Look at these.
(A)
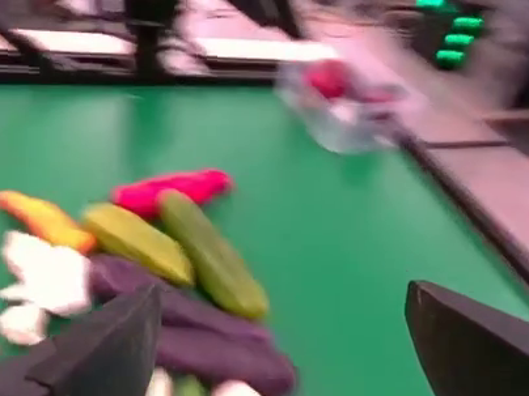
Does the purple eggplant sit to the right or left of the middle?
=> Left.
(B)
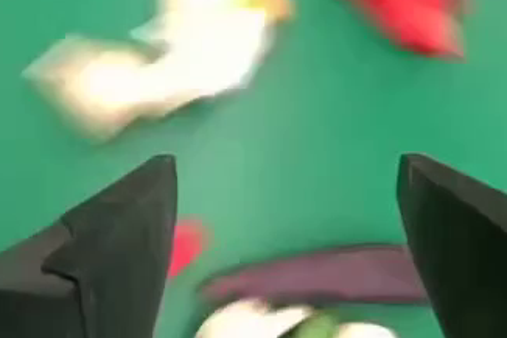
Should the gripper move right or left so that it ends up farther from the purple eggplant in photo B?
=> Left.
